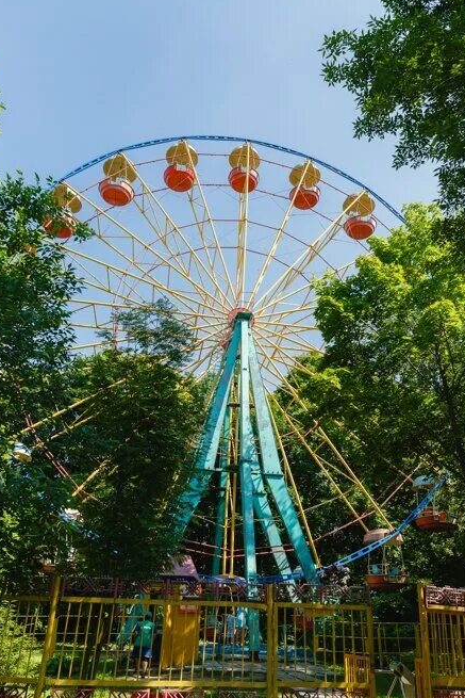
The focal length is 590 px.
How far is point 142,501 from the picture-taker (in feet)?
30.5

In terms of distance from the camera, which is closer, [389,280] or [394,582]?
[389,280]

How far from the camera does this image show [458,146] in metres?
6.23

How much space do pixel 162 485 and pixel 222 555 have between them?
1266cm

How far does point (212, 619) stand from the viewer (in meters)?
9.08

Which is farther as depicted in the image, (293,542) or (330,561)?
(330,561)

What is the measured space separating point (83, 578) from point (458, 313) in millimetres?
9225

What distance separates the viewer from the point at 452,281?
42.7 ft

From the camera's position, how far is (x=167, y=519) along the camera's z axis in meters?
9.58

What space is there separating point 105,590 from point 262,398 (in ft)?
32.5

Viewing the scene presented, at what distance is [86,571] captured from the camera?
910 centimetres

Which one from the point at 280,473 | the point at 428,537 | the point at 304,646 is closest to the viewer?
the point at 304,646

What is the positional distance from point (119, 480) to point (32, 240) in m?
3.89

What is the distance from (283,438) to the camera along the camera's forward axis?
908 inches

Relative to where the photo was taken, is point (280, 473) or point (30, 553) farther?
point (280, 473)

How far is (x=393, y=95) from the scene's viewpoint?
24.2 ft

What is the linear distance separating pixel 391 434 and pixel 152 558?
709cm

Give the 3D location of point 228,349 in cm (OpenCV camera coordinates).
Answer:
(-13, 1, 1832)

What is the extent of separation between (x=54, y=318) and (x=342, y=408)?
8.49 meters

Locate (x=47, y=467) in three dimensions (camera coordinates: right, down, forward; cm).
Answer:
(-243, 155, 780)

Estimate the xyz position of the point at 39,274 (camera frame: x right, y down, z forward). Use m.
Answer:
(-2.52, -0.97, 7.90)

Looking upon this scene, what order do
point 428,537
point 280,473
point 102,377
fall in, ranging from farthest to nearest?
point 428,537
point 280,473
point 102,377

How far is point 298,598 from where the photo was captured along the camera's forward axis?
914 centimetres
